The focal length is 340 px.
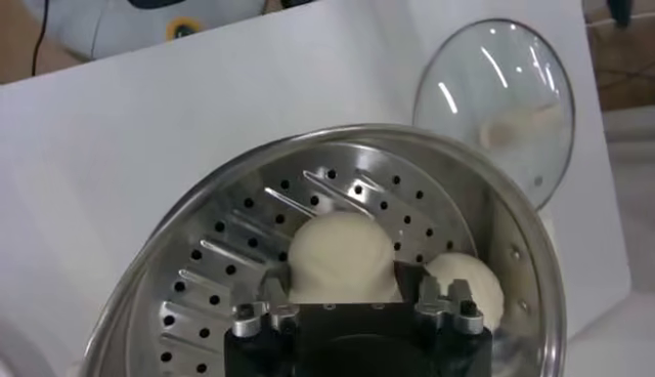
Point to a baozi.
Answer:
(340, 256)

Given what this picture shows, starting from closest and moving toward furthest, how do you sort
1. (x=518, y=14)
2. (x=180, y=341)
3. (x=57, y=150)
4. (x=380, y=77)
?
1. (x=180, y=341)
2. (x=57, y=150)
3. (x=380, y=77)
4. (x=518, y=14)

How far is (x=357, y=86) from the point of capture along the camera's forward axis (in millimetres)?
412

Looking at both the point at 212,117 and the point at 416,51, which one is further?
the point at 416,51

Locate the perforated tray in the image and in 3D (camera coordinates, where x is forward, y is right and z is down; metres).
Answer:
(236, 246), at (0.229, -0.064, 0.036)

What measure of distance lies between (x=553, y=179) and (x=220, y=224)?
50.9cm

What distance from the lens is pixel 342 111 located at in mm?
408

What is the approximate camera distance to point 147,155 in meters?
0.343

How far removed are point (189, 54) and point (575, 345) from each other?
0.698 metres

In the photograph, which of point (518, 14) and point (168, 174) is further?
point (518, 14)

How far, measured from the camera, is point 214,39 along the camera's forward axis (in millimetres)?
358

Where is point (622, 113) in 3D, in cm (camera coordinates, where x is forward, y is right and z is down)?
(104.4, 90.4, -24.5)

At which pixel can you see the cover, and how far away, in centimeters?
[496, 98], 47.5 centimeters

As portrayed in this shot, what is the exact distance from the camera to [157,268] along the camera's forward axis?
212 mm

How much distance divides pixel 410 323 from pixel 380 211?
0.382ft

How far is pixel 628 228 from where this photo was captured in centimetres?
79.5

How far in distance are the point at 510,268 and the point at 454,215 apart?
0.057 m

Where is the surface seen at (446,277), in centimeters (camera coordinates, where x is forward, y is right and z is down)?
(26.7, 9.1, 6.7)

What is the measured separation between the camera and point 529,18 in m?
0.489

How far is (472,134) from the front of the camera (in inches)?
18.25
